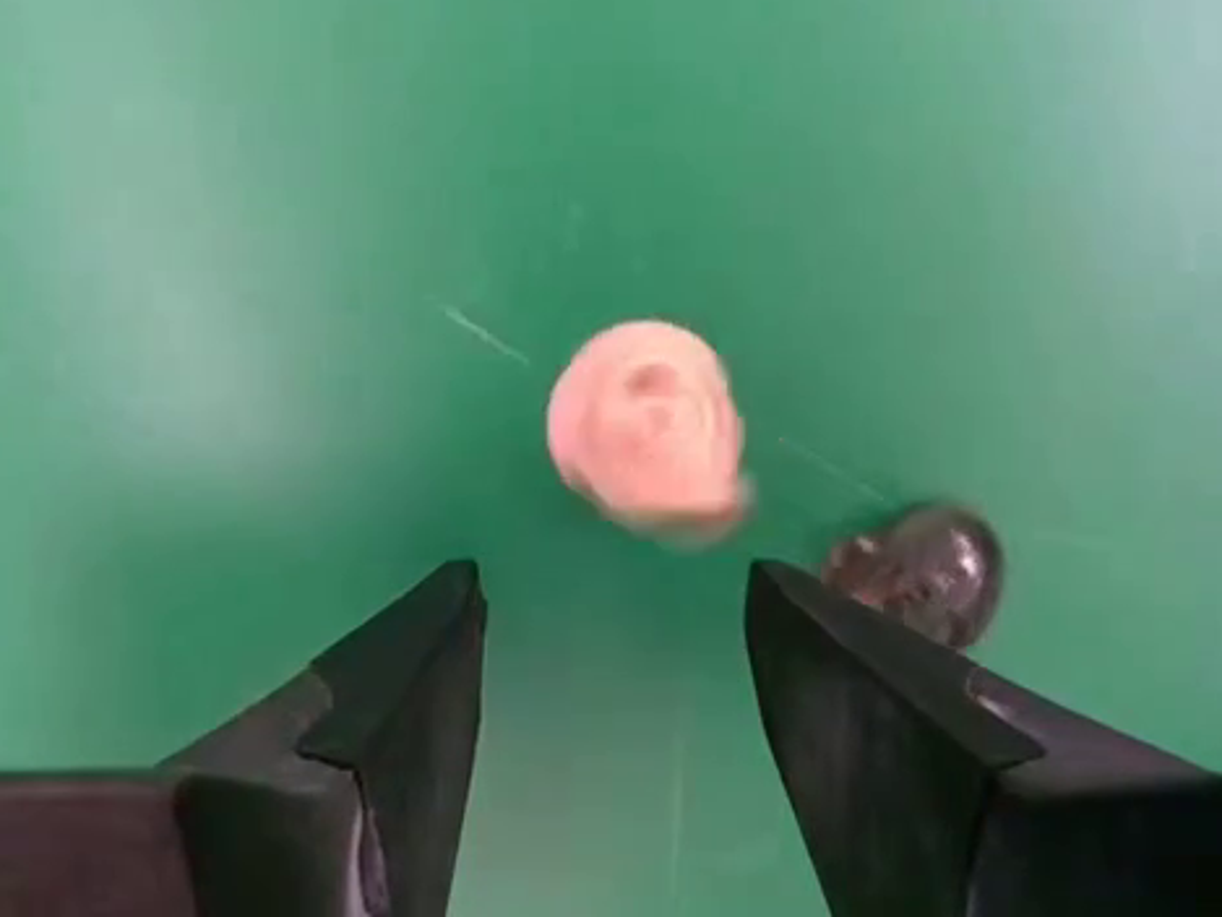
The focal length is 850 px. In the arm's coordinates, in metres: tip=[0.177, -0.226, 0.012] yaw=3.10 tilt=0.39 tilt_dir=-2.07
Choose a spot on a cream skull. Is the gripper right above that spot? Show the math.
Cream skull: pixel (647, 428)
Spot straight below the gripper: (594, 588)
Offset right in the image ≈ 0.006 m
Offset up in the image ≈ 0.023 m
Image right, in the arm's axes = (cos(yaw), sin(yaw)) = (cos(3.10), sin(3.10)) = (-0.999, 0.042)
Image up, in the arm's axes = (-sin(yaw), cos(yaw)) = (-0.042, -0.999)
Move = offset right × image right + offset up × image up = 0.006 × (-0.999, 0.042) + 0.023 × (-0.042, -0.999) = (-0.007, -0.023) m
Target = tip + move = (0.177, -0.226) + (-0.007, -0.023) = (0.170, -0.249) m
Length of the move = √((-0.007)² + (-0.023)²) = 0.024 m
Lined up (within 0.02 m)? 0.024 ≥ 0.02, so no
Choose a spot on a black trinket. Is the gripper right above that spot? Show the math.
Black trinket: pixel (915, 566)
Spot straight below the gripper: (594, 588)
Offset right in the image ≈ 0.043 m
Offset up in the image ≈ 0.004 m
Image right, in the arm's axes = (cos(yaw), sin(yaw)) = (cos(3.10), sin(3.10)) = (-0.999, 0.042)
Image up, in the arm's axes = (-sin(yaw), cos(yaw)) = (-0.042, -0.999)
Move = offset right × image right + offset up × image up = 0.043 × (-0.999, 0.042) + 0.004 × (-0.042, -0.999) = (-0.043, -0.002) m
Target = tip + move = (0.177, -0.226) + (-0.043, -0.002) = (0.134, -0.228) m
Length of the move = √((-0.043)² + (-0.002)²) = 0.043 m
Lined up (within 0.02 m)? 0.043 ≥ 0.02, so no
